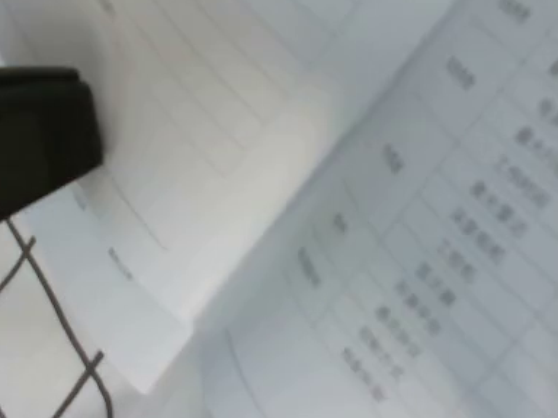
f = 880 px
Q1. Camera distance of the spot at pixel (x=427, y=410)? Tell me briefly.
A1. 0.163 m, roughly.

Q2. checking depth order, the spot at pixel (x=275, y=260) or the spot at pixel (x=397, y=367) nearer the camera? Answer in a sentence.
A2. That would be the spot at pixel (x=397, y=367).

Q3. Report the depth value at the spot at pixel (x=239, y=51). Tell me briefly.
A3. 0.208 m.

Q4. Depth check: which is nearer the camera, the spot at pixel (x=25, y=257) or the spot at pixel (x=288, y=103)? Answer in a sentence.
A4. It looks like the spot at pixel (x=288, y=103) is nearer.

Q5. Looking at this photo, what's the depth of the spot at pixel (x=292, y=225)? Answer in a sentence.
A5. The depth is 0.199 m.

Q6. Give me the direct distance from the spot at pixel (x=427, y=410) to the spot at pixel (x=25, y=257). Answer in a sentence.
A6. My estimate is 0.162 m.

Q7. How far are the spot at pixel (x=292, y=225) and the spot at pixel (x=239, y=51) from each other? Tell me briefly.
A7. Roughly 0.043 m in a straight line.

